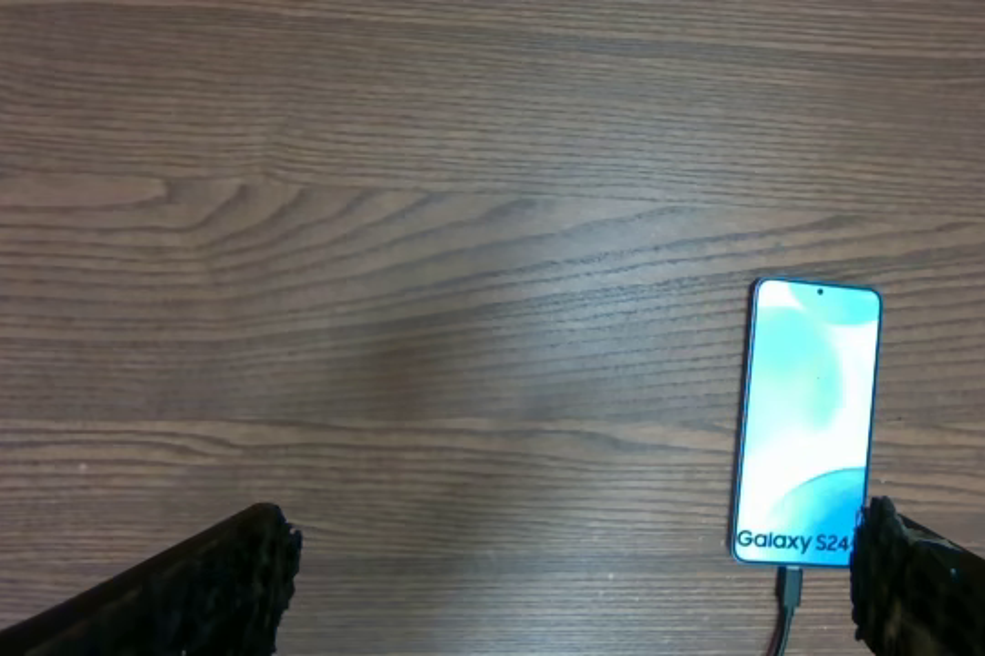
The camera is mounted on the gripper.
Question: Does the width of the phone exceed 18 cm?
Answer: No.

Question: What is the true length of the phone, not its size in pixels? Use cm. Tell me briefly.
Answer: Best guess, 15.7 cm.

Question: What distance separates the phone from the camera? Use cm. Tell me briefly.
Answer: Estimated at 33.0 cm.

